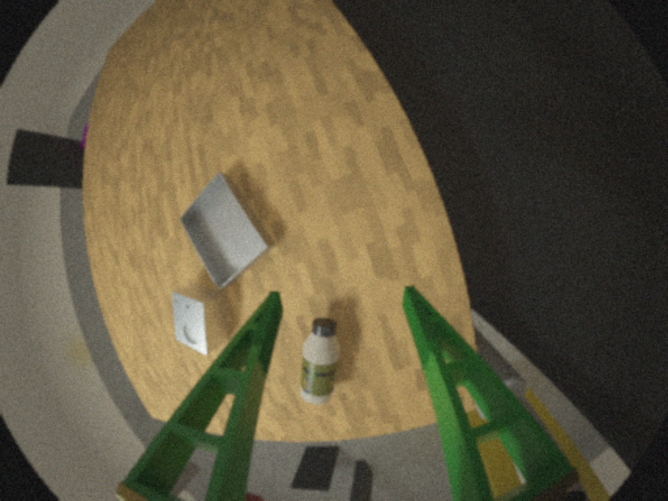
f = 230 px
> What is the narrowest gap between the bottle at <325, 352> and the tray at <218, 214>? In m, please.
0.103
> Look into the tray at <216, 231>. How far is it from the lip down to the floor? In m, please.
0.025
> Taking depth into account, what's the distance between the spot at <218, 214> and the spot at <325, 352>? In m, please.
0.241
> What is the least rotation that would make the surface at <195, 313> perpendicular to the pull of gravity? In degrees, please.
1
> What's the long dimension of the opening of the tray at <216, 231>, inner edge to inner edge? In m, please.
0.124
